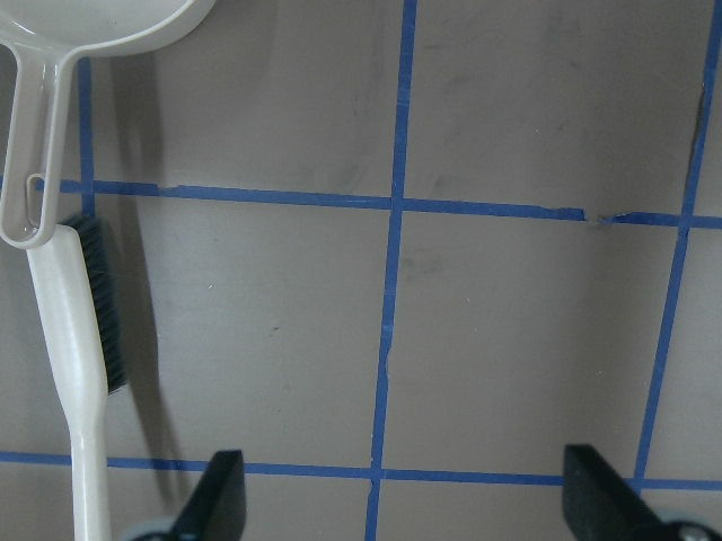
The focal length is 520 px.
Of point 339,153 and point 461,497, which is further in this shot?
point 461,497

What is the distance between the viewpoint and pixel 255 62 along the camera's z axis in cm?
39.6

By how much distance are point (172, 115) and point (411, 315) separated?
247 millimetres

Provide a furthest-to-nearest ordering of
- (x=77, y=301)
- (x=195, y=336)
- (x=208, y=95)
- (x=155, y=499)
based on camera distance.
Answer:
(x=155, y=499) → (x=195, y=336) → (x=208, y=95) → (x=77, y=301)

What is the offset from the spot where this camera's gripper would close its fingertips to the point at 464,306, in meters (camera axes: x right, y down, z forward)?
(0.070, -0.027, 0.277)

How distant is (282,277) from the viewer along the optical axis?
428 millimetres

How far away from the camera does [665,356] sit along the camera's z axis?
45.0 centimetres

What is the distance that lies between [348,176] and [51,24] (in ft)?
0.814

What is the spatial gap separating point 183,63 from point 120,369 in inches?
10.00

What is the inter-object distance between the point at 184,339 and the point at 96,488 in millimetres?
125

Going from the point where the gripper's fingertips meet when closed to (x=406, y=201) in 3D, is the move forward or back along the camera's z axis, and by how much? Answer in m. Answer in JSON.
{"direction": "forward", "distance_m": 0.259}

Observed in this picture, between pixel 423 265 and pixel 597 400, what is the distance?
0.646ft

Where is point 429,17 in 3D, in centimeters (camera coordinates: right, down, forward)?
(4.6, -18.8, 39.2)

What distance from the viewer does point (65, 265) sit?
36.7 cm

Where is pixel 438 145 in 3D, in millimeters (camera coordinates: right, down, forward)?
(56, -95, 411)

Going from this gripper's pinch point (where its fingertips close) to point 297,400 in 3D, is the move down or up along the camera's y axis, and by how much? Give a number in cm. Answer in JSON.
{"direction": "down", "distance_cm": 5.5}

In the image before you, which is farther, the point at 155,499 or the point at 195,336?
the point at 155,499

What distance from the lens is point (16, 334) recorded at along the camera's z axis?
1.416ft

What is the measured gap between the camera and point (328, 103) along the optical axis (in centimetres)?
40.2

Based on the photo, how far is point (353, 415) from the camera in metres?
0.453

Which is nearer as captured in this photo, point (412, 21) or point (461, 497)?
point (412, 21)

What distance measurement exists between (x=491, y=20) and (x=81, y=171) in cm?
33.7

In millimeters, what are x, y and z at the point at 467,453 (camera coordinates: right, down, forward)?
(89, 166, 463)

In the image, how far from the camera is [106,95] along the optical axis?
0.398m

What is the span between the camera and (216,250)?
0.422 meters

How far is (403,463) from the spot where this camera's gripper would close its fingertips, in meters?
0.325

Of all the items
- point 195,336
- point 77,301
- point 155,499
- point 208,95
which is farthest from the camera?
point 155,499
